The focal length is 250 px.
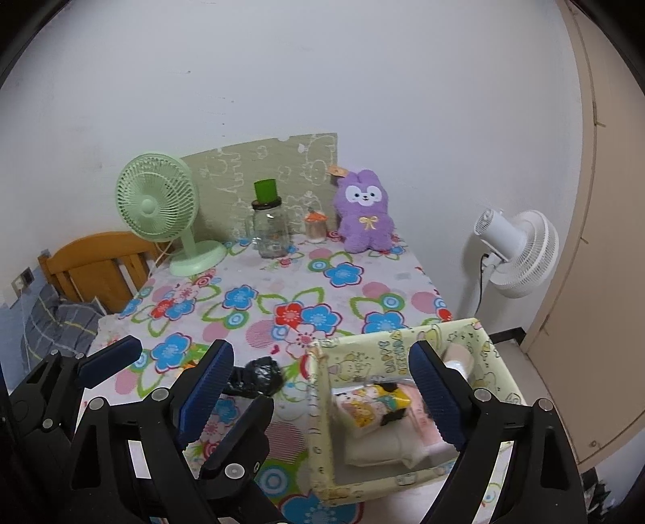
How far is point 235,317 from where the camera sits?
433 millimetres

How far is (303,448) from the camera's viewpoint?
0.235 metres

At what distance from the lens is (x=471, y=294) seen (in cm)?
88.3

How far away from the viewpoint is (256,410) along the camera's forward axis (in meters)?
0.095

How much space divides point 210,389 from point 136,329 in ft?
1.561

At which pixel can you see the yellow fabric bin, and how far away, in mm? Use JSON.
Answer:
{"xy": [355, 355], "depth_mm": 254}

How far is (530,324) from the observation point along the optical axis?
1.008m

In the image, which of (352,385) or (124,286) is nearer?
(352,385)

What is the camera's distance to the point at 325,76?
19.16 inches

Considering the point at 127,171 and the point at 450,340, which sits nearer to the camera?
the point at 450,340

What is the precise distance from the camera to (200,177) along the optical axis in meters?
0.616

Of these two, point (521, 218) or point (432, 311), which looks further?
point (521, 218)

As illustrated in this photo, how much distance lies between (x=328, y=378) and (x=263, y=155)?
22.69 inches

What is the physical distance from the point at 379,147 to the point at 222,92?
45.7 cm

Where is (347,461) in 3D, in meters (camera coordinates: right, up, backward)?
(0.027, -0.185, -0.198)

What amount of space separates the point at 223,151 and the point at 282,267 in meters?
0.370

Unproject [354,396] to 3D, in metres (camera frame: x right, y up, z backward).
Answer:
(0.035, -0.126, -0.239)

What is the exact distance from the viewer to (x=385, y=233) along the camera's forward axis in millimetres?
581
